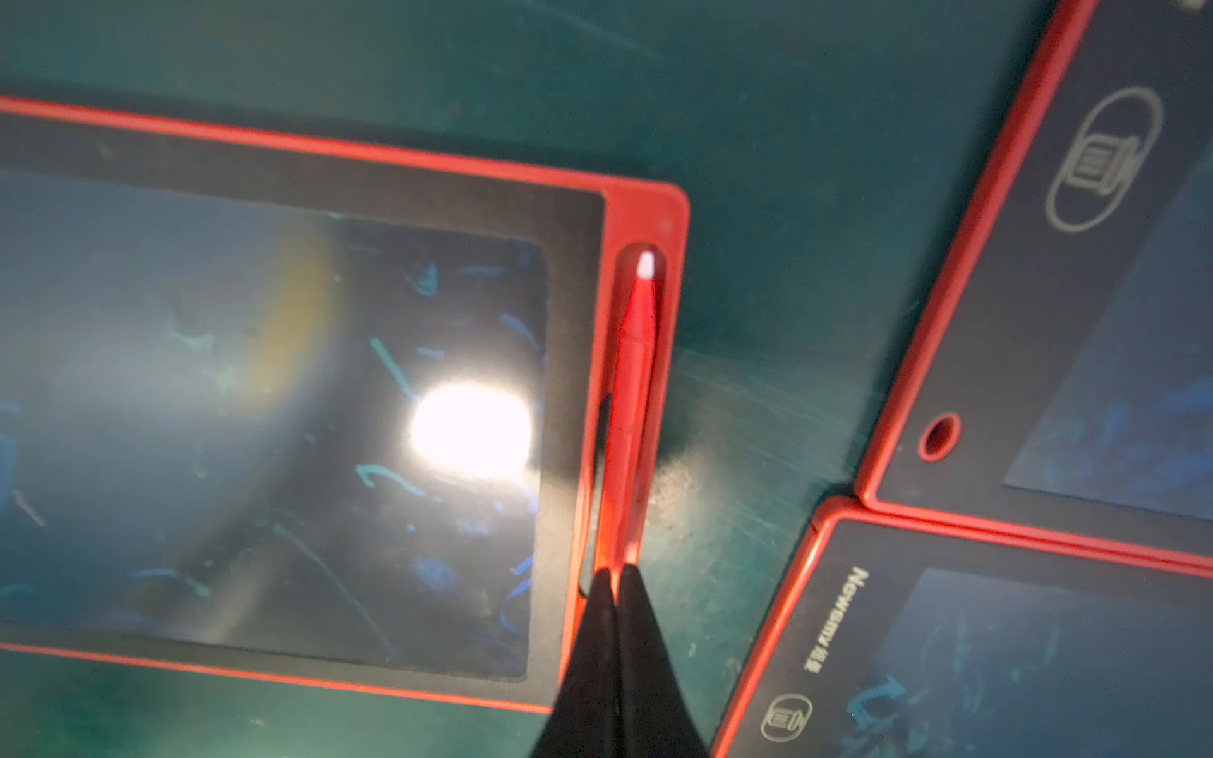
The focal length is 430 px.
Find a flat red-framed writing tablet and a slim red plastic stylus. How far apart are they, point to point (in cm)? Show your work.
Flat red-framed writing tablet: pixel (197, 393), depth ≈ 9.7 cm
Slim red plastic stylus: pixel (633, 393), depth ≈ 8.4 cm
Gap across the image ≈ 9.9 cm
Depth gap = 9.7 - 8.4 = 1.3 cm
Total distance = sqrt(gap across the image^2 + depth gap^2) = sqrt(9.9^2 + 1.3^2) = 10.0 cm
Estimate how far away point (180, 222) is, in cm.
8.4
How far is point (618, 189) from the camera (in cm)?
7.8
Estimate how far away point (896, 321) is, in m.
0.088
